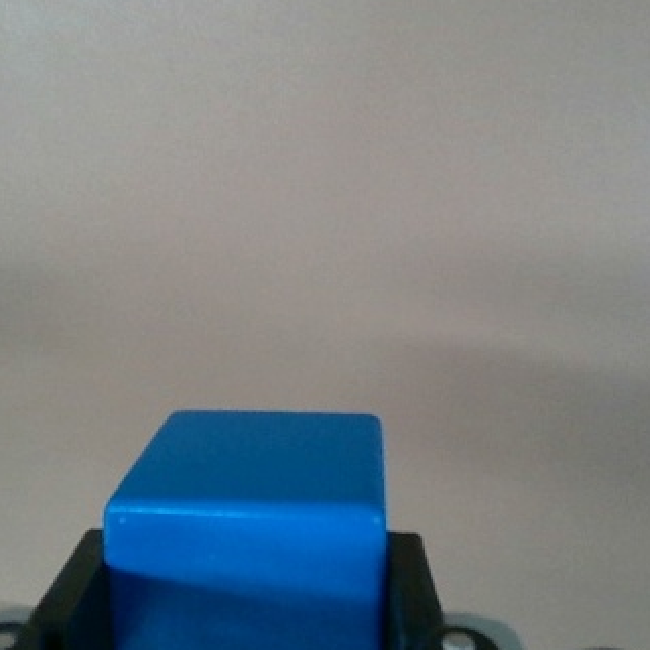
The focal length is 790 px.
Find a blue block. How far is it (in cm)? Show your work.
Pixel: (244, 525)
Endpoints: (110, 581), (382, 581)
Size in the image = 382 - 110 = 272 px
Actual size ≈ 4.7 cm
Distance = focal length × actual size / size in the image = 790 × 4.7 / 272 = 13.7 cm
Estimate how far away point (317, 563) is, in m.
0.132
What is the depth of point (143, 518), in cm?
13.3
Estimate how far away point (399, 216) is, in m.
0.446
